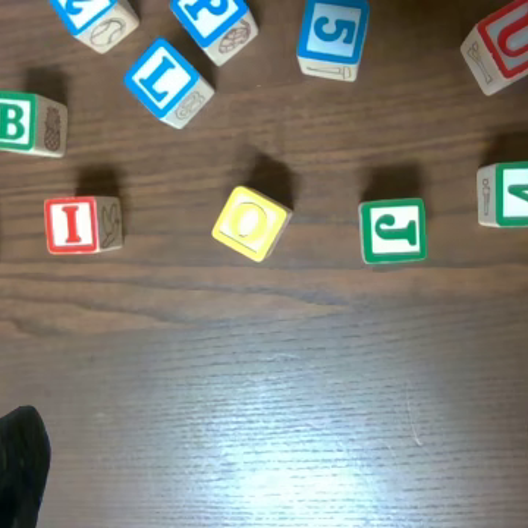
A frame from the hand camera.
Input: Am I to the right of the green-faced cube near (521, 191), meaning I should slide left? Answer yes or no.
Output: No
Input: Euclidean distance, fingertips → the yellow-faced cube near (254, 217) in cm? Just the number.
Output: 15.4
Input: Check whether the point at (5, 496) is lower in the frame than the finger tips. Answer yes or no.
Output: Yes
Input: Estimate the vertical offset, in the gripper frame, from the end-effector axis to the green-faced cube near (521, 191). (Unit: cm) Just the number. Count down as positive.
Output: -1.0
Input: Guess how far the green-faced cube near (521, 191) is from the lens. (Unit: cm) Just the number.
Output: 21.9
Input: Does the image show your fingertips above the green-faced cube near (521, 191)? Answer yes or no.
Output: No
